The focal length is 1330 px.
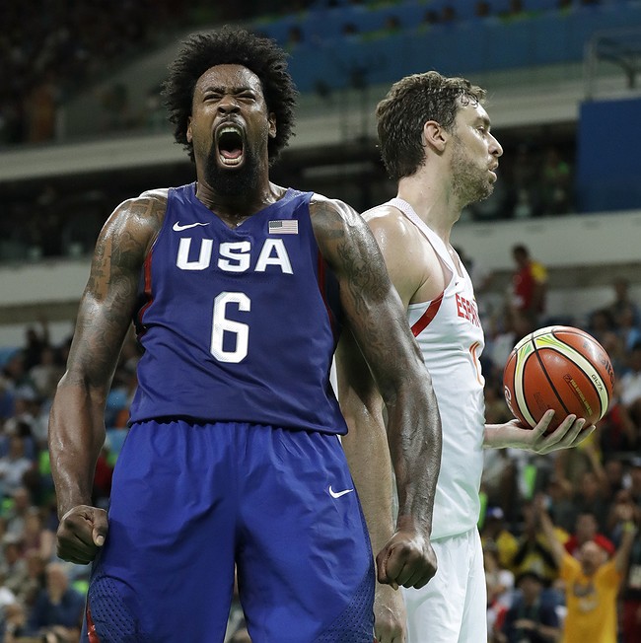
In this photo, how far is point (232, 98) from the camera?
124 inches

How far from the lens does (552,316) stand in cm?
1443

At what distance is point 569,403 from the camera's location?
13.5 ft

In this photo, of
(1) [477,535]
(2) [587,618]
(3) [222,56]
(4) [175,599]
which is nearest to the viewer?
(4) [175,599]

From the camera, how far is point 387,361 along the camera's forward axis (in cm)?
307

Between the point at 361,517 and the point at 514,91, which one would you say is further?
the point at 514,91

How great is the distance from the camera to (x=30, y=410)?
14.8 m

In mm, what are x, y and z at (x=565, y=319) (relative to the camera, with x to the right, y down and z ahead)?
(2509, -25, 13625)

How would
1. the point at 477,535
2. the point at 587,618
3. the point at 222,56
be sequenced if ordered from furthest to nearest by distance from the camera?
the point at 587,618
the point at 477,535
the point at 222,56

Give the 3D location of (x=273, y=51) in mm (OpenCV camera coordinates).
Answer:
(-119, -682, 3367)

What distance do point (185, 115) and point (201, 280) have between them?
0.58 m

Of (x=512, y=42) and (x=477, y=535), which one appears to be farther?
(x=512, y=42)

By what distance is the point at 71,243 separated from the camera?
59.9 feet

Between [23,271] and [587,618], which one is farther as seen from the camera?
[23,271]

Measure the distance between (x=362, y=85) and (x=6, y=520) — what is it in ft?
24.2

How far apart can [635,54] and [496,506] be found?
6.45 meters

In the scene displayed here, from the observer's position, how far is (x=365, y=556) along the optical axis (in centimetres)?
290

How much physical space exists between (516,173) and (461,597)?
1201 cm

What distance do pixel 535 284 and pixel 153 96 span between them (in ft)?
25.1

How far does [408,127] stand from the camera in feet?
14.1

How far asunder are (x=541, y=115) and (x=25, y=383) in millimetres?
6967

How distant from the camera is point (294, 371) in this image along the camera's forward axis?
2.97 meters

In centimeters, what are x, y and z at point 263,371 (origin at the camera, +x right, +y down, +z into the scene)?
(-12, 11, 293)
